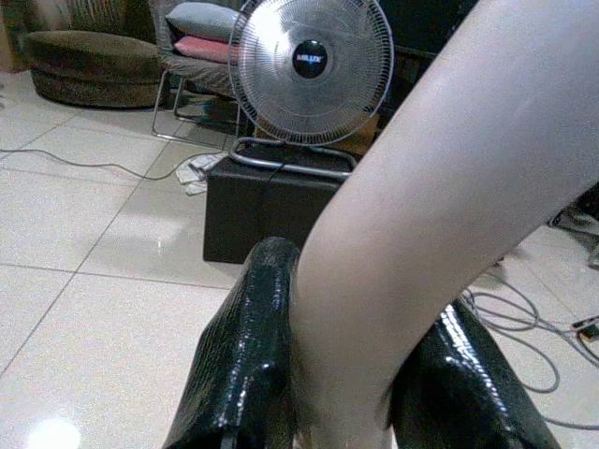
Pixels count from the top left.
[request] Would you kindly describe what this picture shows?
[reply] A smooth, pale, curved object stands between two shiny black gripper fingers, with a round fan on a dark box, a chair with cushions and some loose cables on a tiled floor behind it.
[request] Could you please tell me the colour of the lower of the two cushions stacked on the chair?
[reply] Pinkish red
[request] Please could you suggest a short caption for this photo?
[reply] Gripper's view of a tiled room
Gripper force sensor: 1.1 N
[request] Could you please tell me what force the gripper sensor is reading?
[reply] The gripper force sensor is reading 1.1 N.
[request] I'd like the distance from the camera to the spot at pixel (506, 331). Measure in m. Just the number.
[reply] 1.096
